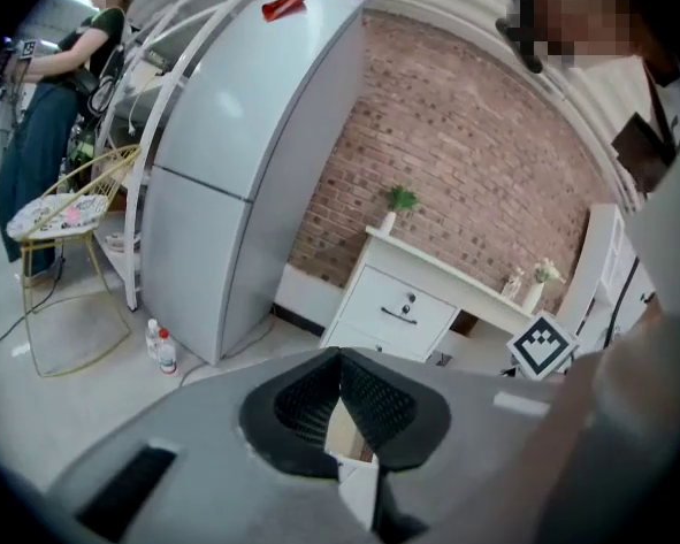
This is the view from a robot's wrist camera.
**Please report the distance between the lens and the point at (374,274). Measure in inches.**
18.1 in

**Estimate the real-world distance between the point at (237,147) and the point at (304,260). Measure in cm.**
73.9 cm

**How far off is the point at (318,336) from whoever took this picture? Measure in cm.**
110.0 cm

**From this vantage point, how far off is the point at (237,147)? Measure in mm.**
349 mm

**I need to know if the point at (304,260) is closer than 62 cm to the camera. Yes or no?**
no

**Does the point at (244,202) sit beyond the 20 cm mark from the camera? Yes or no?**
yes

